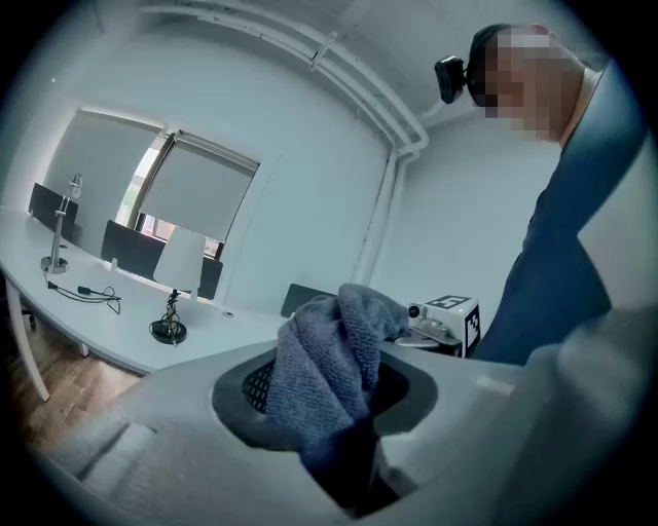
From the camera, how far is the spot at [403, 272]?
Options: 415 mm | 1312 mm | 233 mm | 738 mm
1312 mm
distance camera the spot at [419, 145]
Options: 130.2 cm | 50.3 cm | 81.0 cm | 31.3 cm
130.2 cm
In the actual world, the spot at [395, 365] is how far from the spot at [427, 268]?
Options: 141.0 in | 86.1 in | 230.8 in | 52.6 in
52.6 in
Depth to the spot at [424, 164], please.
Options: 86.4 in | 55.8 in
55.8 in
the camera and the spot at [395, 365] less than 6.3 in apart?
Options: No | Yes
Yes
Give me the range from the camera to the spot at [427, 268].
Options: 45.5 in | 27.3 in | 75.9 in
45.5 in
